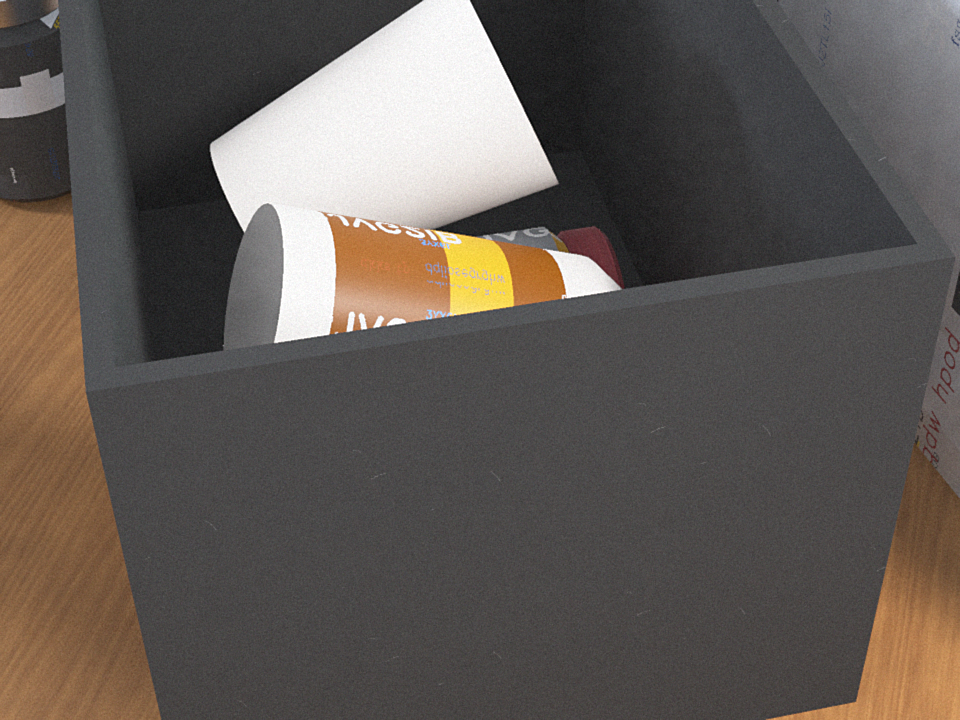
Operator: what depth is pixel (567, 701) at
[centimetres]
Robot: 47.3
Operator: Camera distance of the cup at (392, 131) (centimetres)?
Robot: 51.6
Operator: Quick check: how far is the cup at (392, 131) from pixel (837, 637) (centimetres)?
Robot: 20.0
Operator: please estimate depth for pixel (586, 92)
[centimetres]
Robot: 69.0
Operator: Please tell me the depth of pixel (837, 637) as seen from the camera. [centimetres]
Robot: 48.2
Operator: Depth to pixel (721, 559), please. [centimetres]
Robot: 44.7
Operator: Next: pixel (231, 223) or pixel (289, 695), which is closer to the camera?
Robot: pixel (289, 695)
